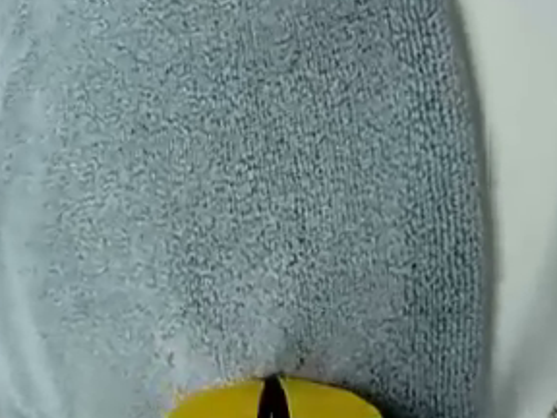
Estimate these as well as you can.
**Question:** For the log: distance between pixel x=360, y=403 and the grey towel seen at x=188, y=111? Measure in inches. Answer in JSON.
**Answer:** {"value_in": 3.8}

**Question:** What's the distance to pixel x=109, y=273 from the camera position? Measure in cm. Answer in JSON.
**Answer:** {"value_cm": 13.8}

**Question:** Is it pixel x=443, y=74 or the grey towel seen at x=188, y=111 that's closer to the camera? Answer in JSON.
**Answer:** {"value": "pixel x=443, y=74"}

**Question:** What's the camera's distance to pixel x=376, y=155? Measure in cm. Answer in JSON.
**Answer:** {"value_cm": 10.4}

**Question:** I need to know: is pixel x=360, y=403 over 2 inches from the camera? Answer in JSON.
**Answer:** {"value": true}

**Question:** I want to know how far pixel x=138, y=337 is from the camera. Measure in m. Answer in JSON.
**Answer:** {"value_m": 0.135}

